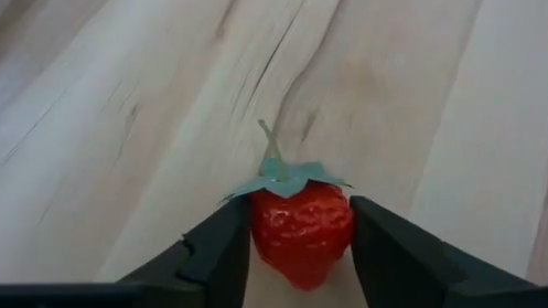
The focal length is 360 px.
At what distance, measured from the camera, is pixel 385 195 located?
0.129 metres

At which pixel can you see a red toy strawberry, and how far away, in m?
[297, 235], 0.094 m

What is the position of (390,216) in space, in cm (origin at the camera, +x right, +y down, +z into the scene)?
(2.9, 1.6, 8.9)

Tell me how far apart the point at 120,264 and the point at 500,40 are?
0.170 metres

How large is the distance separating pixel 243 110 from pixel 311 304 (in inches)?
2.83

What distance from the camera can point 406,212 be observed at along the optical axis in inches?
5.02

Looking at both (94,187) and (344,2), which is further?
(344,2)

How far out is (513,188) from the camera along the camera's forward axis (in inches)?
5.17

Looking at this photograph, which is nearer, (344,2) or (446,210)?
(446,210)

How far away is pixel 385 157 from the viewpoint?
0.435 feet

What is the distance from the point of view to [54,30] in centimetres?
14.1

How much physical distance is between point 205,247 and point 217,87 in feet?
0.263

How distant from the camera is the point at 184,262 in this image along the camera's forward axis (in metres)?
0.065

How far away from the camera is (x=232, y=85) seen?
138mm

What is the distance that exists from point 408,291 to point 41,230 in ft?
0.387

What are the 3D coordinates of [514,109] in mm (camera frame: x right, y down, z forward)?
(94, -17, 140)

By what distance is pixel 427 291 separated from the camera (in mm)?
64
